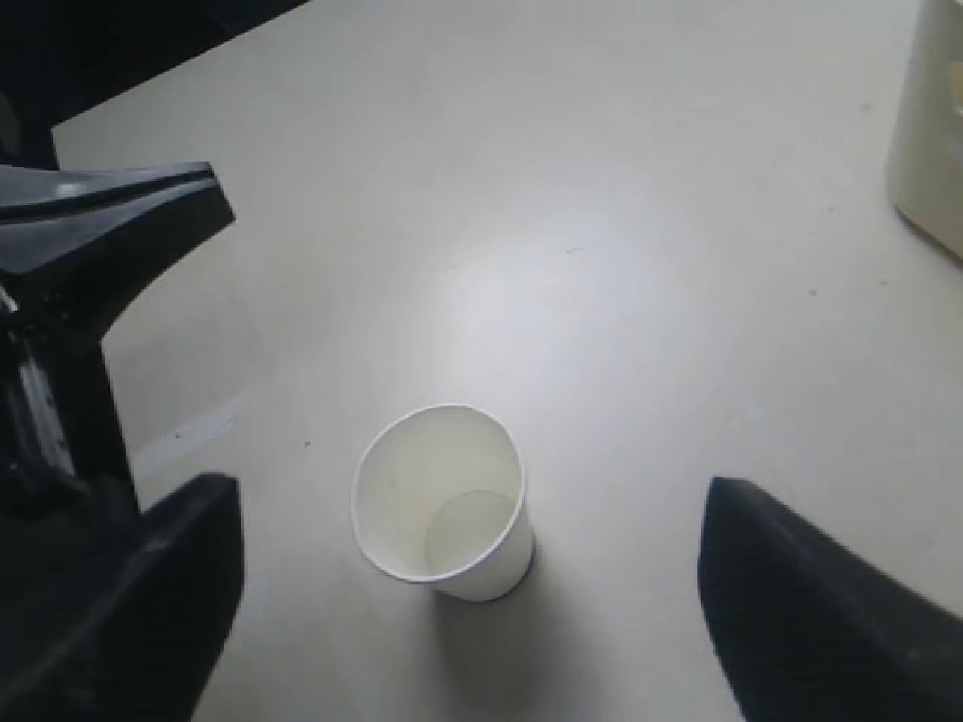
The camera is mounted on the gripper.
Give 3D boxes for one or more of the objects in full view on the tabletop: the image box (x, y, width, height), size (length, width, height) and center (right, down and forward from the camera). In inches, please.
1. white cup: [351, 405, 183, 197]; [2.9, 2.7, 3.3]; [-0.4, 2.8, 13.2] in

